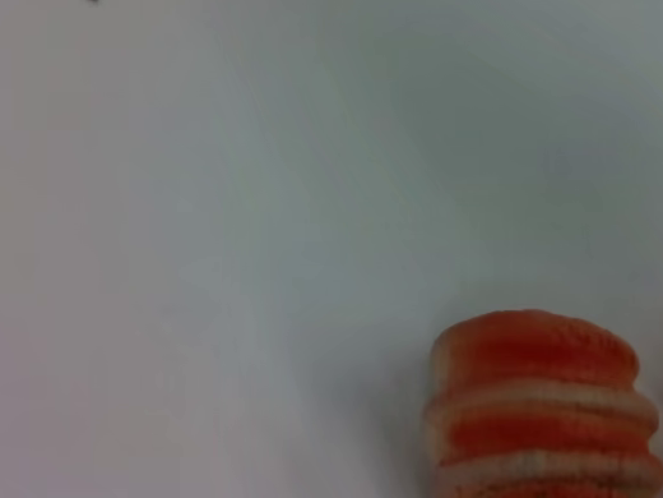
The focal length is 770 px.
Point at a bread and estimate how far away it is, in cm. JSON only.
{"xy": [539, 409], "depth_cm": 19.5}
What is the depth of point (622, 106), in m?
0.287
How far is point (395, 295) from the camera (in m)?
0.243
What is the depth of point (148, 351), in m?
0.224
